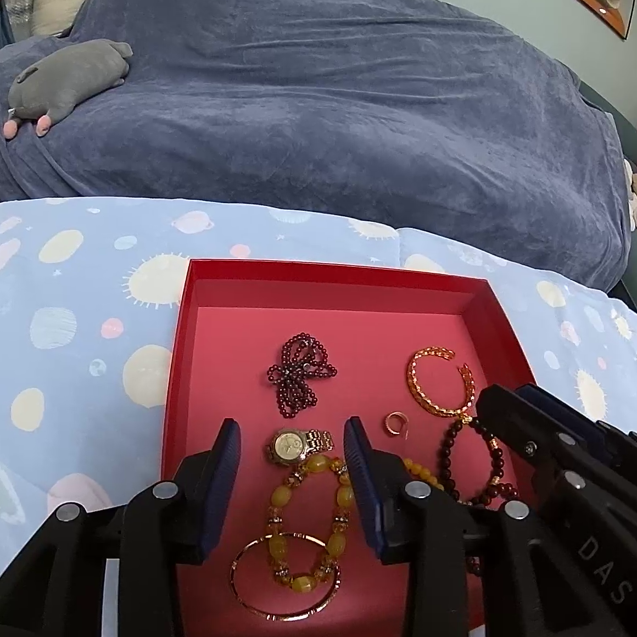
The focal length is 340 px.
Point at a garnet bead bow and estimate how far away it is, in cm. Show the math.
Position in the image: (300, 372)
Opposite edges: (282, 345), (316, 405)
Span in pixels = √((316 − 282)² + (405 − 345)²) = 69 px
Actual span ≈ 4.6 cm
Depth = focal length × actual span / span in pixels = 340 × 4.6 / 69 = 22.7 cm
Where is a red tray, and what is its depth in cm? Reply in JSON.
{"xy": [499, 316], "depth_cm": 23.6}
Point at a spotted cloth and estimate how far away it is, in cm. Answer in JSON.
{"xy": [16, 366], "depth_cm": 20.1}
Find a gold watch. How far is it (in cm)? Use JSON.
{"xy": [297, 445], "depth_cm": 18.9}
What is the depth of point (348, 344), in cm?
25.3
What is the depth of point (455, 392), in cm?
23.9
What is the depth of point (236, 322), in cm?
25.0
